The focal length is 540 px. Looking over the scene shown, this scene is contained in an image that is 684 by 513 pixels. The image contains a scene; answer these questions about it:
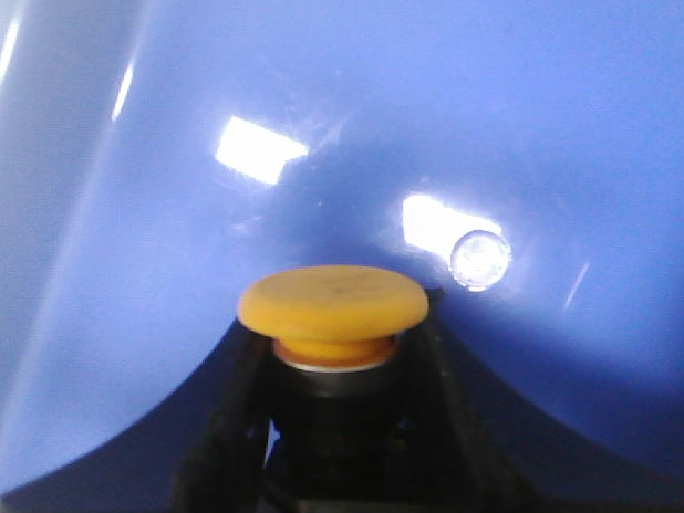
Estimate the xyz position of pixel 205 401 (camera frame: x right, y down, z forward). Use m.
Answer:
(-0.020, 0.022, 0.082)

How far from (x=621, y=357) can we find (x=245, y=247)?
0.360 ft

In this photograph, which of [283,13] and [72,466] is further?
[283,13]

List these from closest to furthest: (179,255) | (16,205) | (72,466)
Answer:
1. (72,466)
2. (16,205)
3. (179,255)

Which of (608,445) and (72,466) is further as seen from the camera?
(608,445)

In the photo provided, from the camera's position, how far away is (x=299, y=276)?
12.4 centimetres

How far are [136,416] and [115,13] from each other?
111 mm

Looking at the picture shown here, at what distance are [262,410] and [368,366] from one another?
2.2 centimetres

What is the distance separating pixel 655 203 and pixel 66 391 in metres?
0.17

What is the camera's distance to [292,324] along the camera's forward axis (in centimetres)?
10.1

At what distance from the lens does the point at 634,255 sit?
151mm

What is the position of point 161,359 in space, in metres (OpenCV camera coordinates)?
(-0.052, 0.030, 0.159)

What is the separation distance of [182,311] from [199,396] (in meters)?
0.08

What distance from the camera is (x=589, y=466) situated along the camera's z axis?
6.7cm

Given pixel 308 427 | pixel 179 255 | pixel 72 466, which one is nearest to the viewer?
pixel 72 466

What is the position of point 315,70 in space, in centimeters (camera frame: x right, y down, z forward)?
(-0.7, -5.0, 14.5)

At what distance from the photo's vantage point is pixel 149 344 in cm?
15.9

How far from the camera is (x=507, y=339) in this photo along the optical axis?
0.15 metres

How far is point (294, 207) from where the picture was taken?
151mm

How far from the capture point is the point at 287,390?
0.10 m

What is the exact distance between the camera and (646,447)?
158 millimetres

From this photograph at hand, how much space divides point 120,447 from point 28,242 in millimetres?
94
